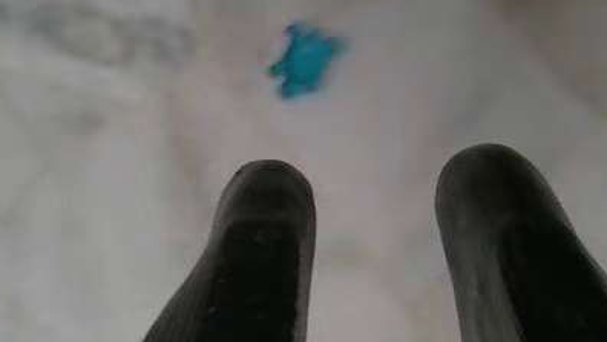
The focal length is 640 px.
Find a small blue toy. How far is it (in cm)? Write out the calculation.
Location: (311, 48)
Edges: (285, 97), (319, 28)
Apparent span = √((319 - 285)² + (97 - 28)²) = 77 px
Physical span ≈ 9.8 cm
Distance from the camera = focal length · physical span / apparent span = 640 · 9.8 / 77 = 81.5 cm
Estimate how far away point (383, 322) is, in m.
0.70
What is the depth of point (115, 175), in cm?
81.7
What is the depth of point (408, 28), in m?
0.81
